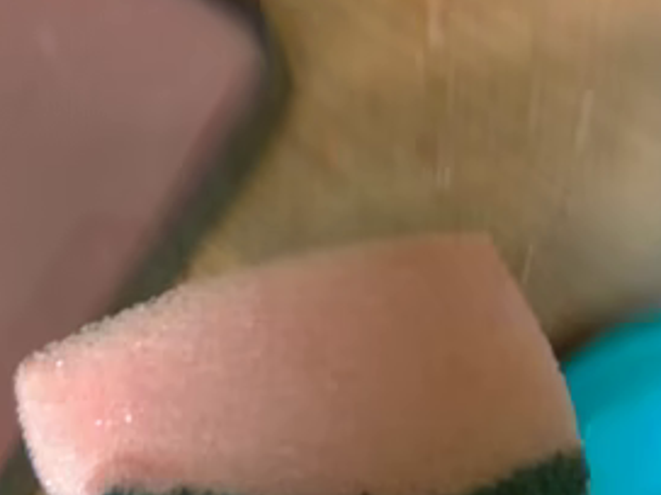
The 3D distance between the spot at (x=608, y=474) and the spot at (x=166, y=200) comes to 13.8 cm.
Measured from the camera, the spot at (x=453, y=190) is 21.2 cm away.
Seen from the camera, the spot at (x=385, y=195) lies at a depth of 21.6 cm.
